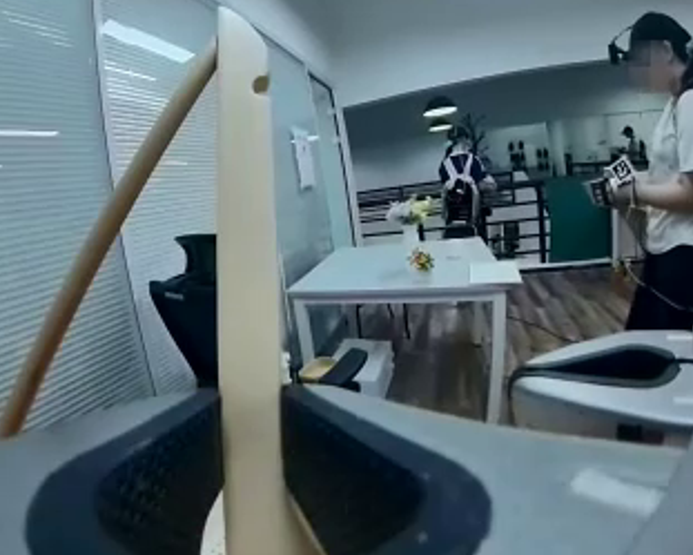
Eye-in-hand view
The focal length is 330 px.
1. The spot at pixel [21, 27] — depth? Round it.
0.47 metres
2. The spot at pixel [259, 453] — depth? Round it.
0.11 metres
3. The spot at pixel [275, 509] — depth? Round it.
0.11 metres
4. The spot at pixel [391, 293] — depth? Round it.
1.48 metres
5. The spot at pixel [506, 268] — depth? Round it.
1.50 metres
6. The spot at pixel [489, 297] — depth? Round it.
1.40 metres
